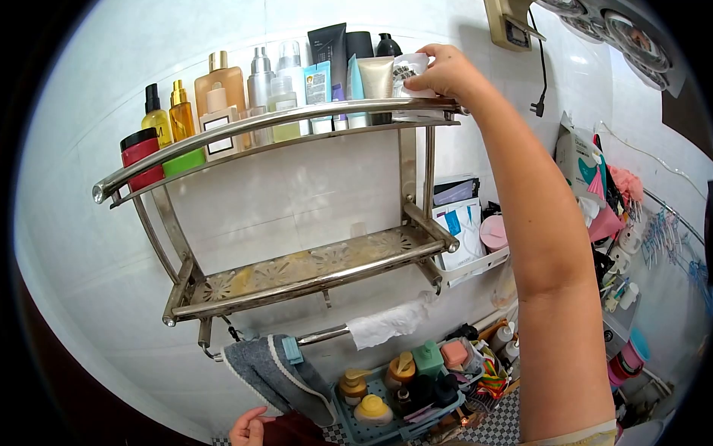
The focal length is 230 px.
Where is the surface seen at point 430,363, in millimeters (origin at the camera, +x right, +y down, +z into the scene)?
(179, 348, 478)

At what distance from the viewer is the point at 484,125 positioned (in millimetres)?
173

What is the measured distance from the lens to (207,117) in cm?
21.6

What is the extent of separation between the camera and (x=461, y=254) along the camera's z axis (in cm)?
45.7

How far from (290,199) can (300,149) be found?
8.8 centimetres

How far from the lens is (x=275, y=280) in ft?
1.169

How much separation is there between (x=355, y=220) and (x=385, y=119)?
219 mm

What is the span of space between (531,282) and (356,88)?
0.278 meters

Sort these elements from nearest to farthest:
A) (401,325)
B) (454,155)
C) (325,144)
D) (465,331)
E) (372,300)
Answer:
(325,144)
(401,325)
(454,155)
(372,300)
(465,331)

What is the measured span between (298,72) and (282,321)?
513 mm

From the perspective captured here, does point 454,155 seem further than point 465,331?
No

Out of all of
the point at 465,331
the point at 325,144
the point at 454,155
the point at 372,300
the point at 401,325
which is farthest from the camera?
the point at 465,331

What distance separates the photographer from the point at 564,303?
0.381 feet

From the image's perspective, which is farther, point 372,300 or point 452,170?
point 372,300

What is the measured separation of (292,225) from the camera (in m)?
0.409

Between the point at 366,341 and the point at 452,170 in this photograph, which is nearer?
the point at 366,341

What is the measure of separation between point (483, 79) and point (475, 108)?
3.5 centimetres

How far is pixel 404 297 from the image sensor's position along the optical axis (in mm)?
587

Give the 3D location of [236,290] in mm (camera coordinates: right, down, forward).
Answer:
(-199, 108, 336)

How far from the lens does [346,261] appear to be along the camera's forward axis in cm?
38.0

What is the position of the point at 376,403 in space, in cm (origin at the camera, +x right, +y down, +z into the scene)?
(4.2, 43.0, 43.0)

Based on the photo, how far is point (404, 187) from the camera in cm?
44.8

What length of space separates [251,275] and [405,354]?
37.0 cm
